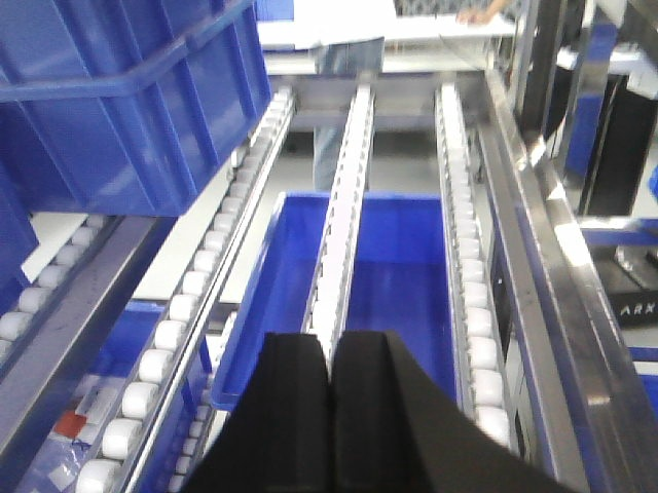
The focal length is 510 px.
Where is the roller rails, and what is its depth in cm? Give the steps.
Pixel: (344, 205)
Opposite edges: (324, 225), (358, 232)
Size in the image = √((358 - 324)² + (232 - 225)²) = 35 px
Physical size ≈ 4.3 cm
Depth = focal length · physical size / size in the image = 510 · 4.3 / 35 = 62.7 cm
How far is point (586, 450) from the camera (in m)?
0.38
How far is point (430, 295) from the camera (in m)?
1.01
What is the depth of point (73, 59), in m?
0.49
